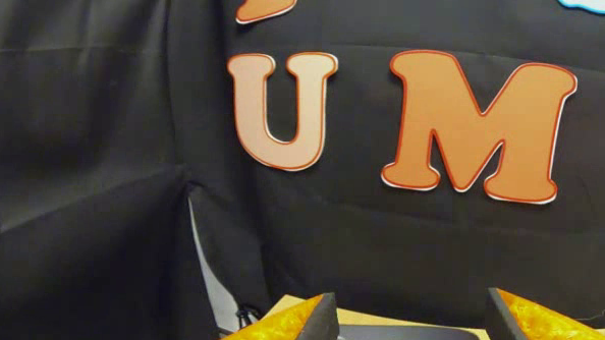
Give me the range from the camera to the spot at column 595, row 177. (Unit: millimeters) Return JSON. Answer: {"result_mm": 428}
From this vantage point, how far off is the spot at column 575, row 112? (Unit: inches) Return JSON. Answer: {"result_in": 16.8}
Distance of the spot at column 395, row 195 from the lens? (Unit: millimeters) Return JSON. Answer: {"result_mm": 677}
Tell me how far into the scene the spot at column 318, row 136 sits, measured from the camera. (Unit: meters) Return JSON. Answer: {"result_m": 0.755}
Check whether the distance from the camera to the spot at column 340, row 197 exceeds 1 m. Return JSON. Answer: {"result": false}
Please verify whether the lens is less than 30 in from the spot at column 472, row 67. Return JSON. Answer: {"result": true}
